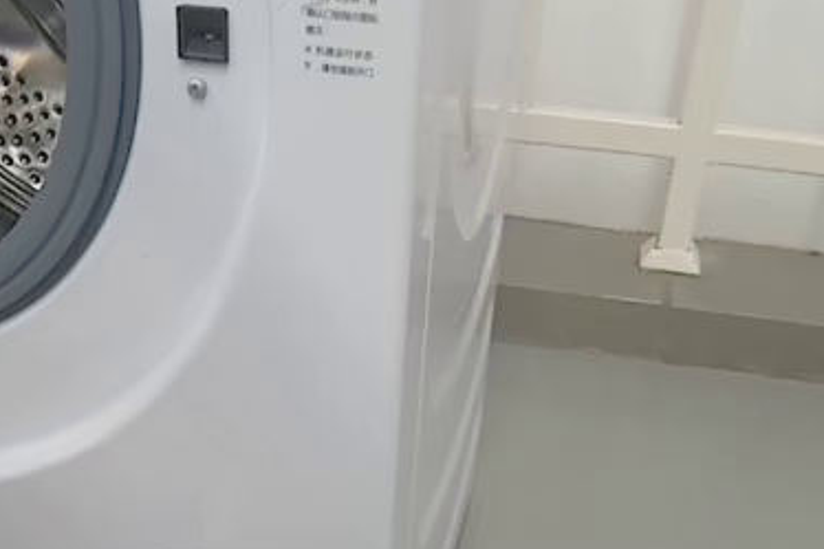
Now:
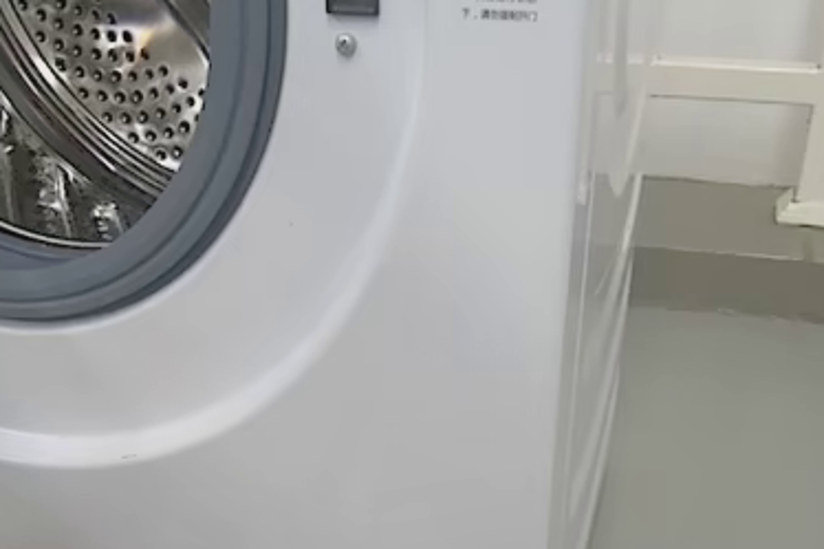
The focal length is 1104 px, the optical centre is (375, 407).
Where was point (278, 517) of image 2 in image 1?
[130, 539]
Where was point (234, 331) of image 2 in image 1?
[89, 357]
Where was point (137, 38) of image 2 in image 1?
[13, 62]
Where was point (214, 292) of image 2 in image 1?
[70, 318]
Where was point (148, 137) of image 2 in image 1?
[22, 160]
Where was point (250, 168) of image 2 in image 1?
[105, 200]
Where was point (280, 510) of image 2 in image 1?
[132, 532]
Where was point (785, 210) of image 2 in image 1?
[648, 256]
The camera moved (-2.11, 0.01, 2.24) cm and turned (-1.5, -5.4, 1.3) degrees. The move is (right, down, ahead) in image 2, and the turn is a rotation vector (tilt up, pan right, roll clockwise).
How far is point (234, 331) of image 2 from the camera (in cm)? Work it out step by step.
Match in image 1: (89, 357)
Lens distortion: small
Without the rotation = (89, 357) rotated by (1.5, 5.4, -1.3) degrees = (196, 334)
Shift in x = 196 - 234 = -38 px
Pixels from centre = 196 - 375 = -179 px
Depth = (focal length · move right - pixels from centre · move ahead) / shift = (1104 · (-2.11) - (-179) · 2.24) / (-38) = (-2329.44 - (-400.96)) / (-38) = -1928.48 / (-38) = 50.7 cm
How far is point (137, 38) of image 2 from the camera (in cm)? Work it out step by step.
Match in image 1: (13, 62)
Lens distortion: small
Without the rotation = (13, 62) rotated by (1.5, 5.4, -1.3) degrees = (115, 47)
Shift in x = 115 - 137 = -22 px
Pixels from centre = 115 - 375 = -260 px
Depth = (focal length · move right - pixels from centre · move ahead) / shift = (1104 · (-2.11) - (-260) · 2.24) / (-22) = (-2329.44 - (-582.4)) / (-22) = -1747.04 / (-22) = 79.4 cm
